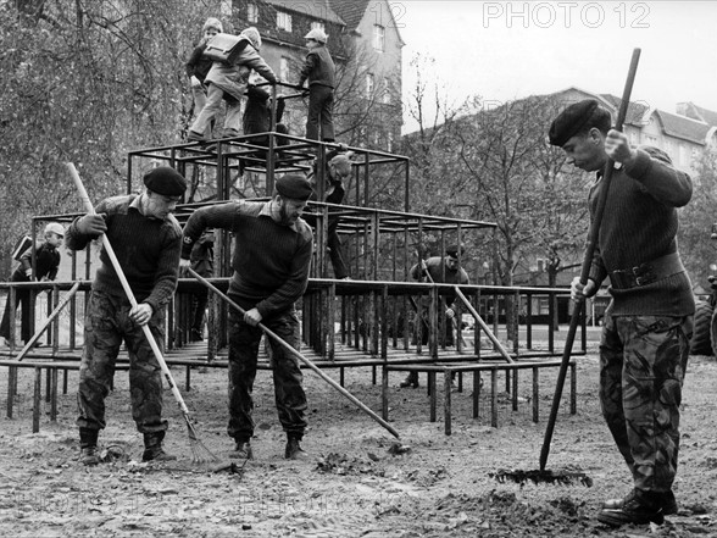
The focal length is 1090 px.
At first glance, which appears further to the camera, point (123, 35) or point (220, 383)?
point (123, 35)

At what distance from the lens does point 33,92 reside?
18328 mm

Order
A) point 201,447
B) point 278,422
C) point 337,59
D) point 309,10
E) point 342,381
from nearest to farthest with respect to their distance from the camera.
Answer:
point 201,447 → point 278,422 → point 342,381 → point 337,59 → point 309,10

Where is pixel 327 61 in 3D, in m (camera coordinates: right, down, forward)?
(-0.38, -2.51, 13.22)

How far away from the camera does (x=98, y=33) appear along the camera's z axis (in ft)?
63.9

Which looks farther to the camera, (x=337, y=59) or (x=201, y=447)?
(x=337, y=59)

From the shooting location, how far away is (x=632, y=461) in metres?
5.57

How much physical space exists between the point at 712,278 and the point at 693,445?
13.6m

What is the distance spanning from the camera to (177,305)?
11.8 m

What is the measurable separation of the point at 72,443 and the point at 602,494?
438 cm

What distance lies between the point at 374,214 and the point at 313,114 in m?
2.56

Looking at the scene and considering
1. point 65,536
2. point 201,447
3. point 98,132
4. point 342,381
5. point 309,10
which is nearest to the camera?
point 65,536

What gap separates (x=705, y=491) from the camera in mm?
6367

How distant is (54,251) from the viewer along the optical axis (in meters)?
14.2

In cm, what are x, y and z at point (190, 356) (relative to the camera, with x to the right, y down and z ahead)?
(-156, 82, 1017)

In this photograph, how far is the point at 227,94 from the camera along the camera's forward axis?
12227 mm

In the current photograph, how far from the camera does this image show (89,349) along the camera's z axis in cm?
755

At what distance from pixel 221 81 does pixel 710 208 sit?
44463 millimetres

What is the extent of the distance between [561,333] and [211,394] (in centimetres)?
2252

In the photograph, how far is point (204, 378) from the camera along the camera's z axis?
595 inches

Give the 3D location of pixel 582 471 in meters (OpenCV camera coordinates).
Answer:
(1.43, 1.29, 6.97)

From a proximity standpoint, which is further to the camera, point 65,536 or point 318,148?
point 318,148

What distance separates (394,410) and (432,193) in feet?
56.6
